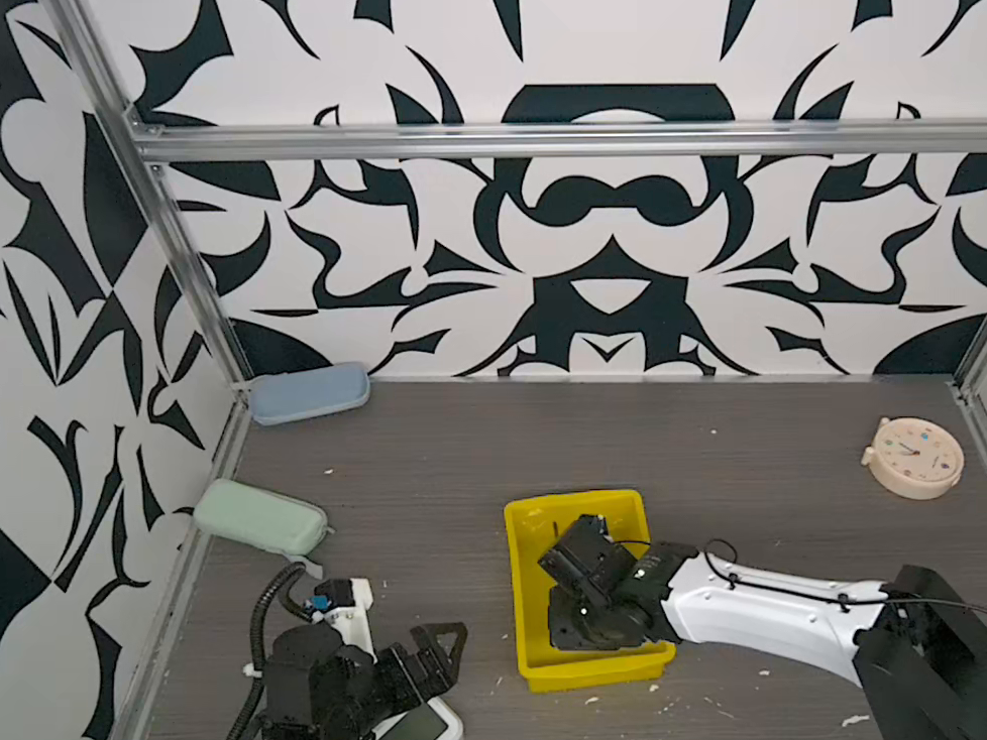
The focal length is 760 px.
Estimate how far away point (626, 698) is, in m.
0.90
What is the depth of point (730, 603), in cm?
59.7
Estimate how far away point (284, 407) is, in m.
1.19
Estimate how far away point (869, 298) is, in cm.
115.4
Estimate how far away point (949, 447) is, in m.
1.11
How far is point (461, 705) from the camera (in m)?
0.90
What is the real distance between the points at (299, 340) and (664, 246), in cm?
59.1
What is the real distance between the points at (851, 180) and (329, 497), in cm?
84.4
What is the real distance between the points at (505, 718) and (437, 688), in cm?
18.9
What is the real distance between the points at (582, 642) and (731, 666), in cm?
22.2
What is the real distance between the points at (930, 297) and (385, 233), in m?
0.81
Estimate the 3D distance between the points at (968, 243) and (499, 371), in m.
0.73
